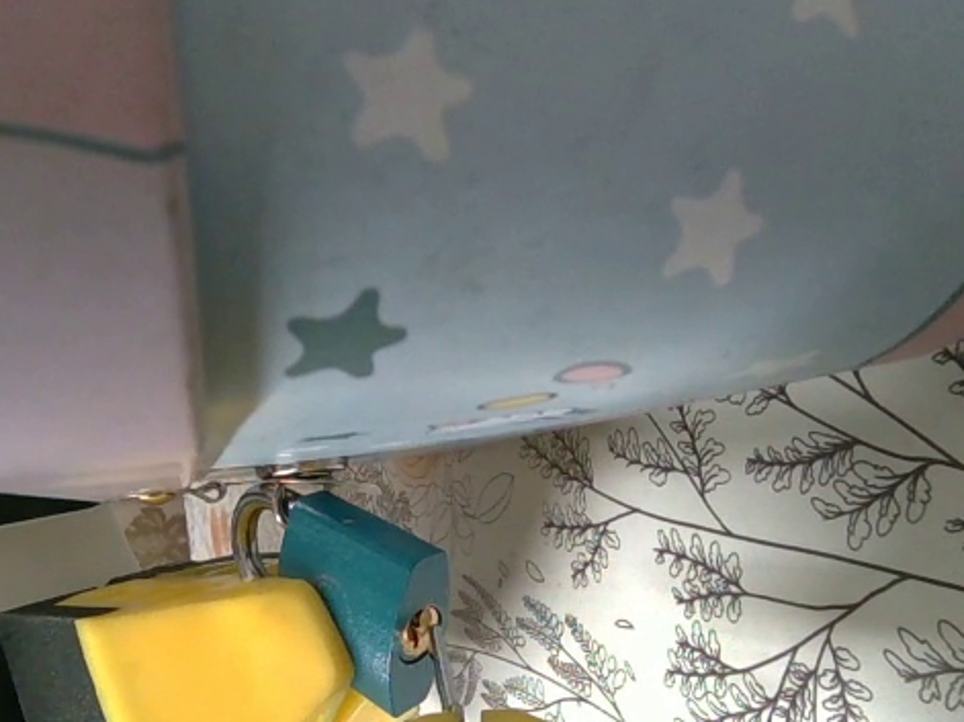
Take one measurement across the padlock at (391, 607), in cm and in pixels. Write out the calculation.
Actual span ≈ 3.1 cm
Edge pixels: (318, 493), (435, 675)
Apparent span = √((435 - 318)² + (675 - 493)²) = 216 px
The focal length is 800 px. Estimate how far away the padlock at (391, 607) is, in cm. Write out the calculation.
Depth = focal length × actual span / apparent span = 800 × 3.1 / 216 = 11.5 cm
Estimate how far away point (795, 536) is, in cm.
10.4
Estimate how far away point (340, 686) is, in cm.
10.9
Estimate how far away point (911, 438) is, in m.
0.089
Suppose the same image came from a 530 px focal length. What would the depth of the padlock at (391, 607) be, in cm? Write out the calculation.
Depth = focal length × actual span / apparent span = 530 × 3.1 / 216 = 7.6 cm
